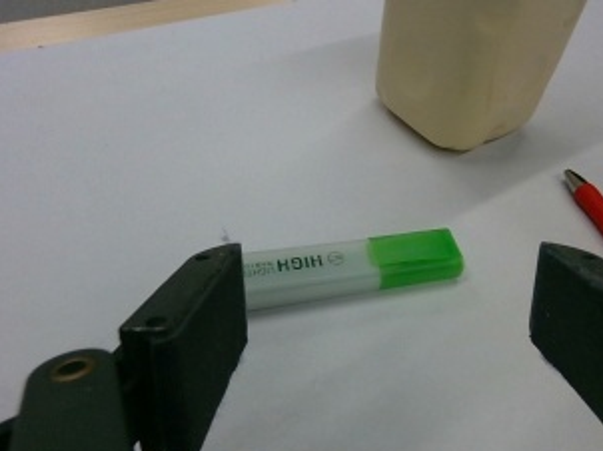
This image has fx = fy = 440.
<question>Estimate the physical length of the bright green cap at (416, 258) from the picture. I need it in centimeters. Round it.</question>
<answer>4 cm</answer>
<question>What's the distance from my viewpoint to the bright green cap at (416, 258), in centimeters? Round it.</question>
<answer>19 cm</answer>
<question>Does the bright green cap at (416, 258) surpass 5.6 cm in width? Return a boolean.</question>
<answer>false</answer>
